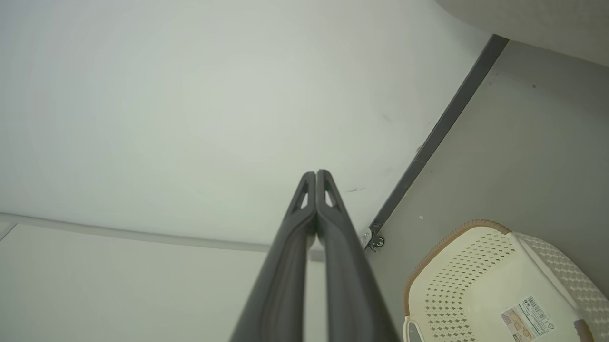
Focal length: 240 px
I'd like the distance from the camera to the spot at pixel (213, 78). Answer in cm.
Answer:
Approximately 50.6 centimetres.
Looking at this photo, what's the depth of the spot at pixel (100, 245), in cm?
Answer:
About 72.6 centimetres from the camera.
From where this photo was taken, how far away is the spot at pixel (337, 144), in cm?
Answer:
Close to 63.1 centimetres.
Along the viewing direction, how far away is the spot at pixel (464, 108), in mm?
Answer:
Close to 571 millimetres.
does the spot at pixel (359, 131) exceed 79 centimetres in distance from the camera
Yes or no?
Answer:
No.
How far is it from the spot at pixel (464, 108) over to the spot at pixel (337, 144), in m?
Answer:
0.320 metres
